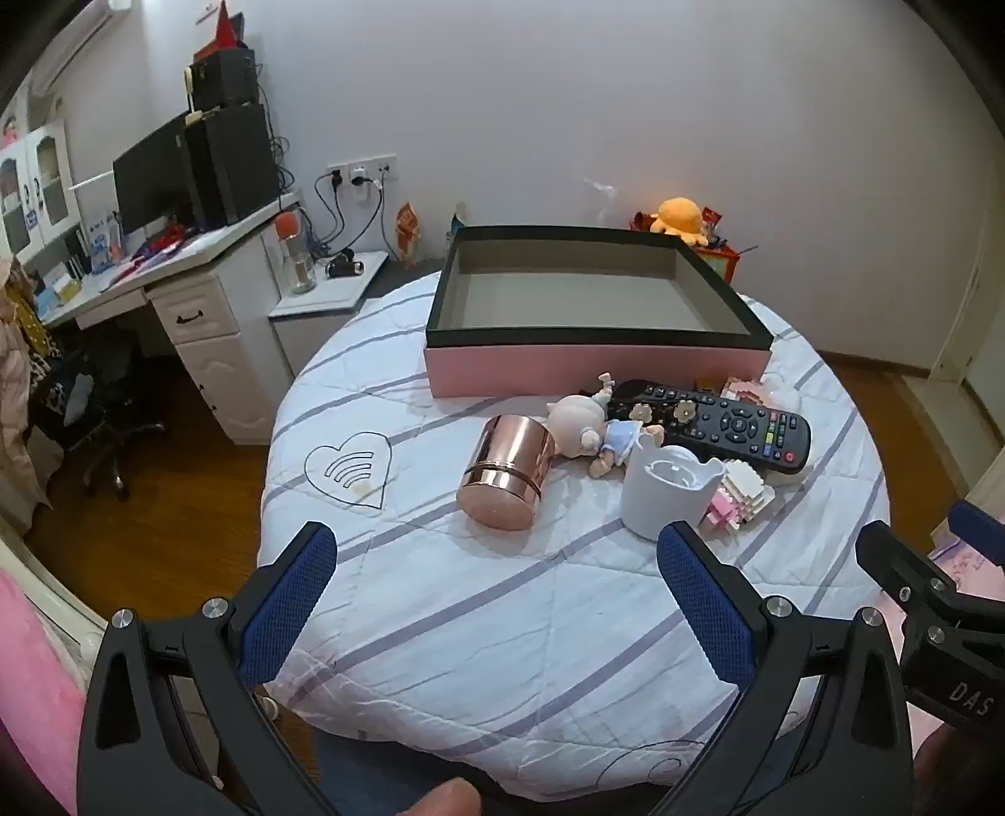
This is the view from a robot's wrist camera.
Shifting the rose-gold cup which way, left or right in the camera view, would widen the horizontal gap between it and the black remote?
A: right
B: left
B
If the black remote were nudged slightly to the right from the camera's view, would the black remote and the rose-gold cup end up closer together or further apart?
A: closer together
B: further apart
B
